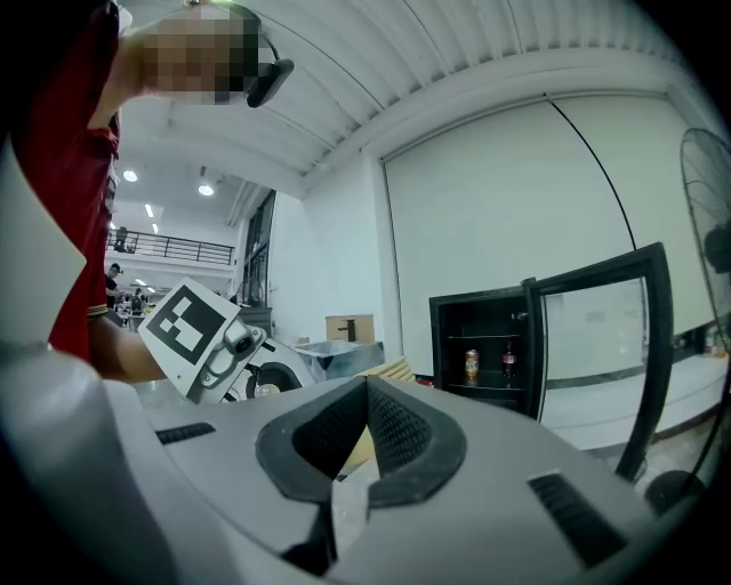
### So how far away from us is the black mini fridge at <484, 354> in this picture?
[A] 34 cm
[B] 107 cm
[C] 73 cm
[D] 49 cm
C

### So how far away from us is the spot at pixel <273, 139> in this picture?
[A] 154 cm
[B] 274 cm
A

### So how far away from us is the spot at pixel <401, 135> in this picture?
[A] 141 cm
[B] 431 cm
[C] 247 cm
A

### So how far away from us is the spot at pixel <395, 289> in this picture?
[A] 229 cm
[B] 91 cm
[C] 144 cm
C

### So how far away from us is the spot at pixel <305, 157> in this picture?
[A] 124 cm
[B] 189 cm
B

### So how far away from us is the spot at pixel <356, 227> in this picture?
[A] 156 cm
[B] 61 cm
[C] 97 cm
[D] 38 cm
A

### What's the camera's distance to the spot at pixel <237, 227>?
[A] 2287 cm
[B] 1097 cm
[C] 526 cm
[D] 252 cm
C

### Compute the depth of the spot at pixel <488, 306> in camera coordinates.
[A] 105 cm
[B] 37 cm
[C] 63 cm
[D] 22 cm
C

